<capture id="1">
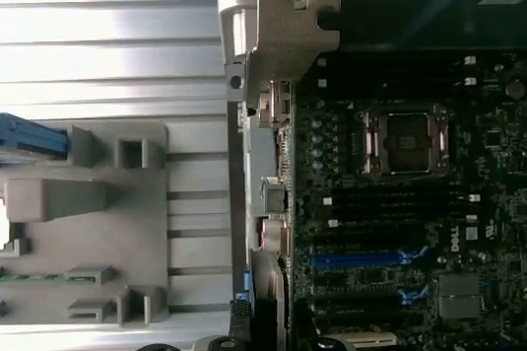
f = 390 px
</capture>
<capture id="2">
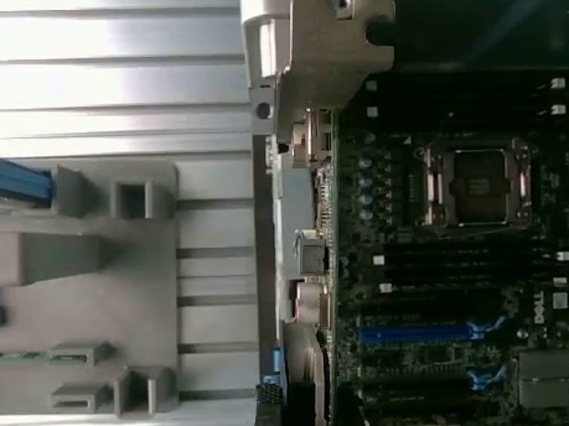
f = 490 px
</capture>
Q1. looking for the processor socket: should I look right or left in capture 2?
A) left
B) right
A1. B

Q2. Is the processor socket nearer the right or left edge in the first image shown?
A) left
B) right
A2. B

